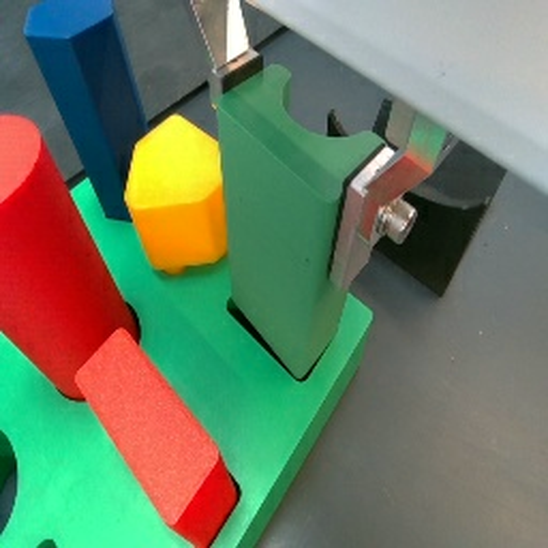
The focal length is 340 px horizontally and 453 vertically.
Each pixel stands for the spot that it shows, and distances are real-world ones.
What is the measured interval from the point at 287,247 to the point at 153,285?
0.119 meters

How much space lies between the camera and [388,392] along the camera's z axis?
0.233 metres

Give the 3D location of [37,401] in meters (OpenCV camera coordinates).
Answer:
(-0.129, 0.053, 0.186)

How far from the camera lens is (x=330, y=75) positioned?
426 mm

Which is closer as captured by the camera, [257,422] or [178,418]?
[178,418]

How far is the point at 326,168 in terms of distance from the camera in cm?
11.6

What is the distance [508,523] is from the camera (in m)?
0.194

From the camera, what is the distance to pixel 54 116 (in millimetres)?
333

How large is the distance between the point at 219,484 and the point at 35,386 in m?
0.128

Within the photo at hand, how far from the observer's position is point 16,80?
12.42 inches

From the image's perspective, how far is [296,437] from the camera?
0.569ft

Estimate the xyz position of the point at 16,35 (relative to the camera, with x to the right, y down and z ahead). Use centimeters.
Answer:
(-23.8, -17.1, 31.5)

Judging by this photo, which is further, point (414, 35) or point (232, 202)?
point (232, 202)

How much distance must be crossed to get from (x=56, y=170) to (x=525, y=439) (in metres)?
0.288

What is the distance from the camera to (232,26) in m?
0.132

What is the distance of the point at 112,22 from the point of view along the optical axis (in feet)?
0.588

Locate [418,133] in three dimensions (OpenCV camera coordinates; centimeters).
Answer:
(4.2, -3.0, 9.3)

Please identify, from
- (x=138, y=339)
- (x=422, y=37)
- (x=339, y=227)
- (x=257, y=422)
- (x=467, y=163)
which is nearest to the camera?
(x=422, y=37)

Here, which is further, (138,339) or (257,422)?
(138,339)

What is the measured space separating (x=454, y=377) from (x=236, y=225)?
0.591 feet

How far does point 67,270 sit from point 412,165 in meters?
0.137

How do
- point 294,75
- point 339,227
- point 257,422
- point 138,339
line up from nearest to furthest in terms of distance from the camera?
point 339,227, point 257,422, point 138,339, point 294,75

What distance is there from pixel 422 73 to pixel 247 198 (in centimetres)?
8.7
